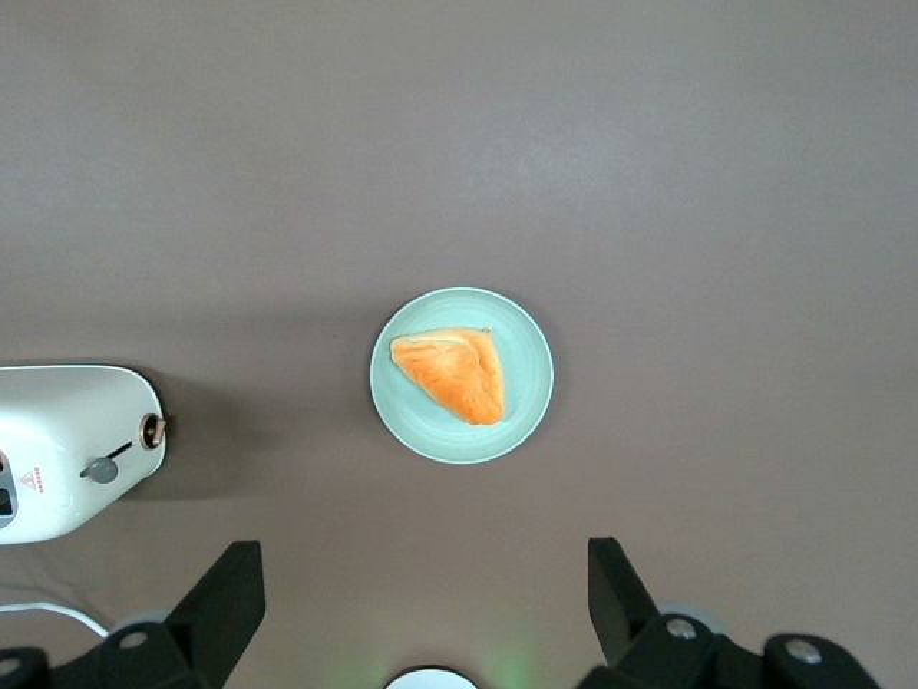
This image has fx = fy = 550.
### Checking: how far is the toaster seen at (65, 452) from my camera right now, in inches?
Close to 18.9 in.

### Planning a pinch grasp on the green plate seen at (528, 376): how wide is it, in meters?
I'd put it at 0.200 m.

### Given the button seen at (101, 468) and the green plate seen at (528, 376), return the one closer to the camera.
The button is closer.

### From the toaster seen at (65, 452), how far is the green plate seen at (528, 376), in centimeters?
It comes to 44.6 cm.

